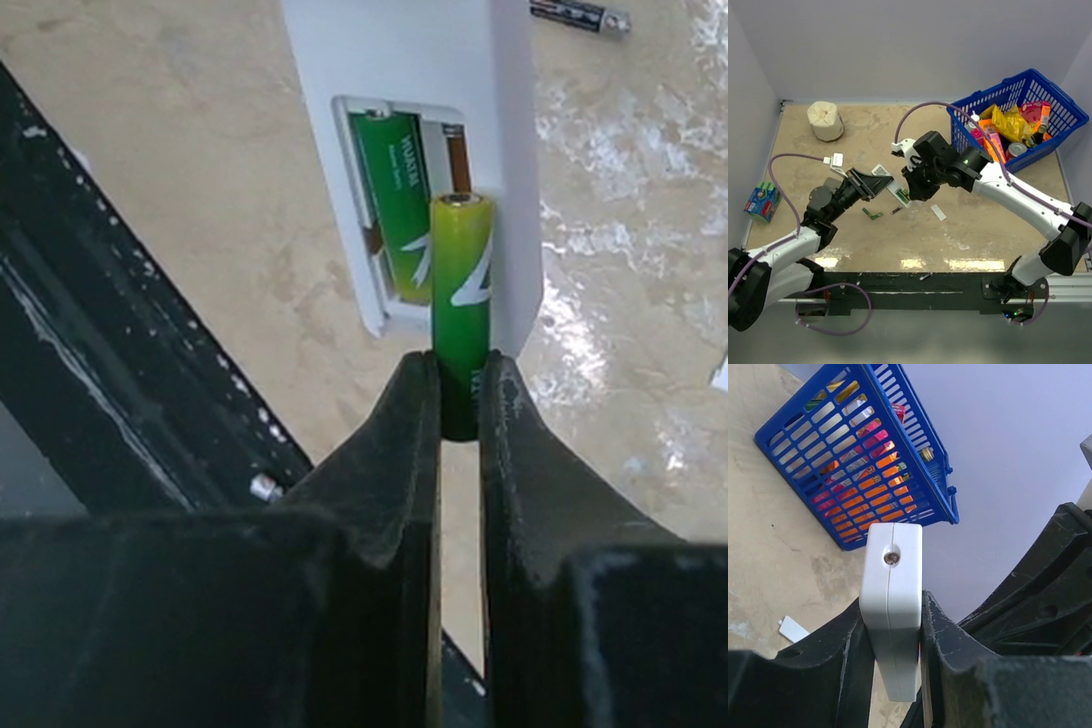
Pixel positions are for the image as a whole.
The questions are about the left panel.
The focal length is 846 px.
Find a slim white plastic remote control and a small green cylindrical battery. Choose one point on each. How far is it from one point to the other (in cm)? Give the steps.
Slim white plastic remote control: at (411, 65), depth ≈ 12.9 cm
Small green cylindrical battery: at (458, 273), depth ≈ 13.3 cm
Gap across the image ≈ 3.3 cm
Depth gap = 13.3 − 12.9 = 0.4 cm
Distance = √(gap across the image² + depth gap²) = √(3.3² + 0.4²) = 3.3 cm
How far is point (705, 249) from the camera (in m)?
0.33
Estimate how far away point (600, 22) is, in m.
0.31
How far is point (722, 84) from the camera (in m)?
0.31
